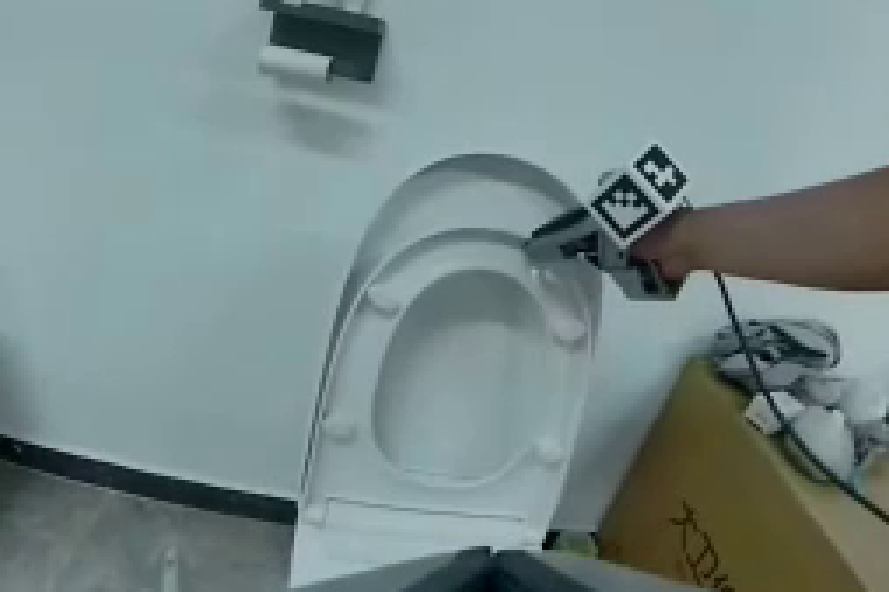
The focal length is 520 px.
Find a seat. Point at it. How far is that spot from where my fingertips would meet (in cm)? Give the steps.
Where the fingertips would meet: at (529, 527), depth ≈ 11.0 cm
Seat: at (383, 397), depth ≈ 76.0 cm
Forward = object depth - fingertip depth = 76.0 - 11.0 = 65.0 cm
Right of the fingertips ≈ -17.0 cm
Down from the fingertips ≈ 11.4 cm
Total distance = √(forward² + right² + down²) = √(65.0² + (-17.0)² + 11.4²) = 68.1 cm
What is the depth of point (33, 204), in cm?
82.3
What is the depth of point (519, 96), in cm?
84.4
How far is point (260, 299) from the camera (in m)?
0.95
